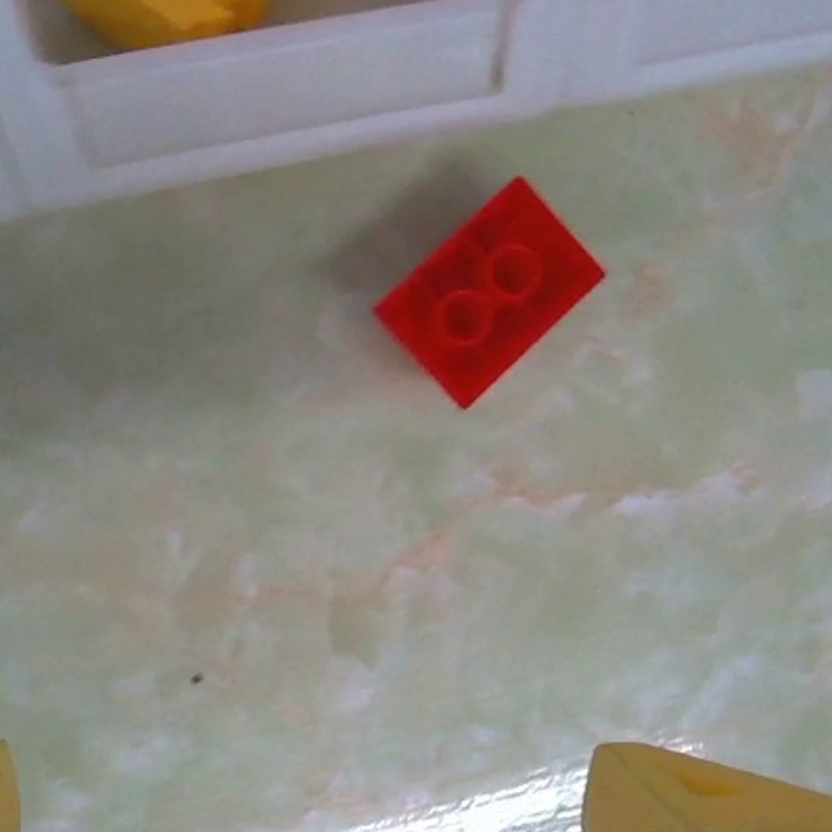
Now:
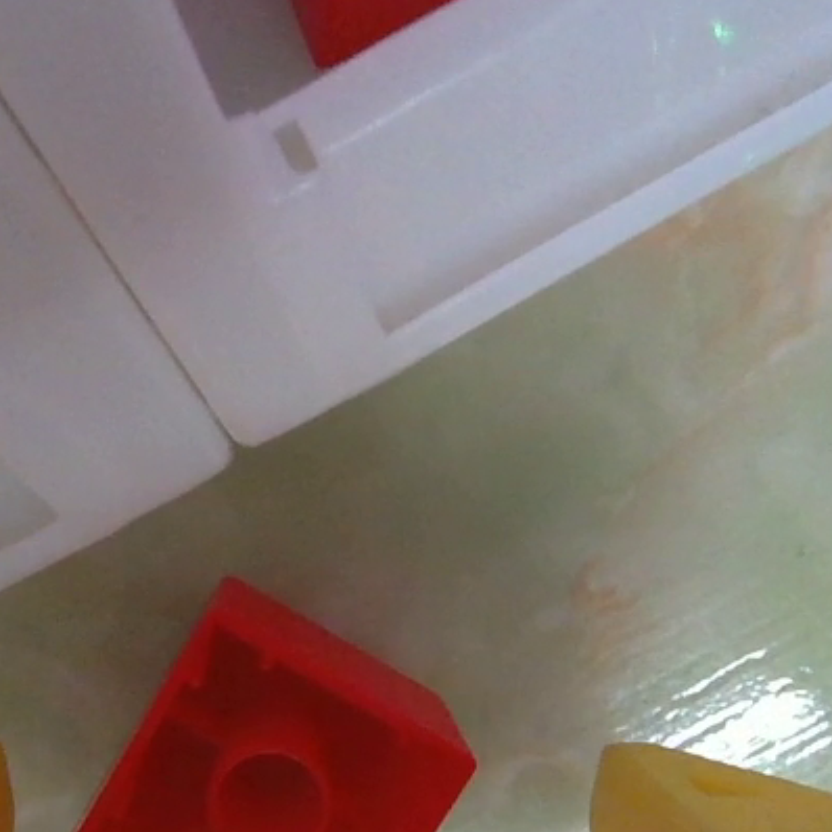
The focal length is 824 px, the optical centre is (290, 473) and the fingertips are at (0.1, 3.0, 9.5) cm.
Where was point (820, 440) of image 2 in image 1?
[764, 239]
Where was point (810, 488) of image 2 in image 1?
[755, 259]
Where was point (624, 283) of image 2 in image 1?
[695, 137]
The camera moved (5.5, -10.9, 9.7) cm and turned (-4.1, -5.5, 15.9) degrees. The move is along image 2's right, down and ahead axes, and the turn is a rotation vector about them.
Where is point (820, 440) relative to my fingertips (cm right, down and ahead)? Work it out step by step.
Match in image 1: (764, 239)
Lens distortion: small
With the camera's turn undone = (764, 239) rotated by (4.1, 5.5, -15.9) degrees = (791, 13)
Disparity in y = 13 - 440 = -427 px
Pixels from centre = 13 - 473 = -460 px
Depth = (focal length * move down - pixels from centre * move ahead) / disparity = (824 * (-10.9) - (-460) * 9.7) / (-427) = (-8981.6 - (-4462)) / (-427) = -4519.6 / (-427) = 10.6 cm
Right of the camera = (x - centre x) * depth / focal length = (820 - 290) * 10.6 / 824 = 6.8 cm
Down from the camera = (y - centre y) * depth / focal length = (440 - 473) * 10.6 / 824 = -0.4 cm
From the fingertips = (right, down, depth) - fingertips = (6.8, -0.4, 10.6) - (0.1, 3.0, 9.5) = (6.7, -3.4, 1.1) cm
Would closing now pinch that exact spot? no
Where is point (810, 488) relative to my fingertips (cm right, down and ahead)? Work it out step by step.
Match in image 1: (755, 259)
Lens distortion: small
With the camera's turn undone = (755, 259) rotated by (4.1, 5.5, -15.9) degrees = (786, 38)
Disparity in y = 38 - 488 = -450 px
Pixels from centre = 38 - 473 = -435 px
Depth = (focal length * move down - pixels from centre * move ahead) / disparity = (824 * (-10.9) - (-435) * 9.7) / (-450) = (-8981.6 - (-4219.5)) / (-450) = -4762.1 / (-450) = 10.6 cm
Right of the camera = (x - centre x) * depth / focal length = (810 - 290) * 10.6 / 824 = 6.7 cm
Down from the camera = (y - centre y) * depth / focal length = (488 - 473) * 10.6 / 824 = 0.2 cm
From the fingertips = (right, down, depth) - fingertips = (6.7, 0.2, 10.6) - (0.1, 3.0, 9.5) = (6.6, -2.8, 1.1) cm
Would closing now pinch that exact spot? no
